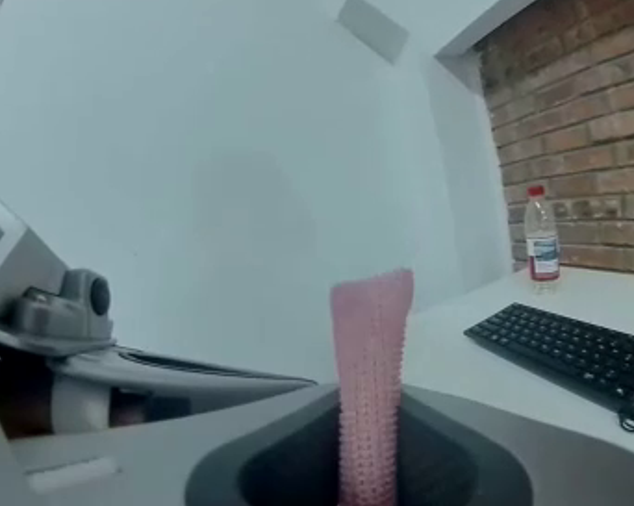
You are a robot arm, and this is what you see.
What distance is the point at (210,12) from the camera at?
68.5 centimeters
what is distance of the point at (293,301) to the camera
76.8 centimeters
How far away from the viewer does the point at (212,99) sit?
71.0 centimeters
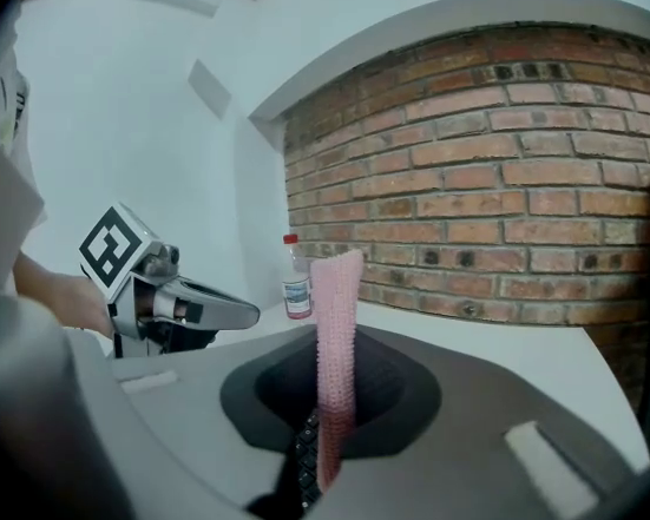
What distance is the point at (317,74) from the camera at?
34.0 centimeters
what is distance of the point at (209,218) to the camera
51.5 centimeters
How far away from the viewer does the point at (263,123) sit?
55.4 centimeters
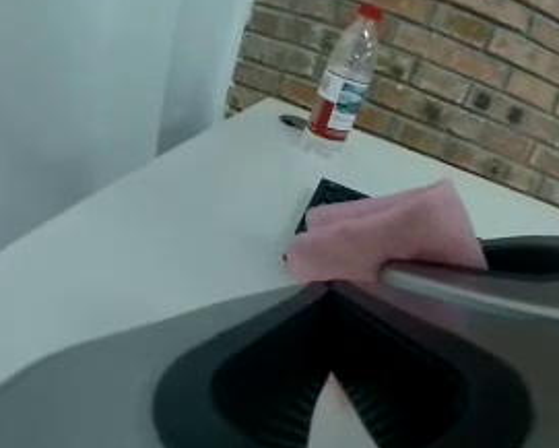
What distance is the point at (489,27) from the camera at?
41.4 centimeters
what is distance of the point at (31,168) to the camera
37.3 centimeters
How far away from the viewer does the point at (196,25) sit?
45.1 centimeters
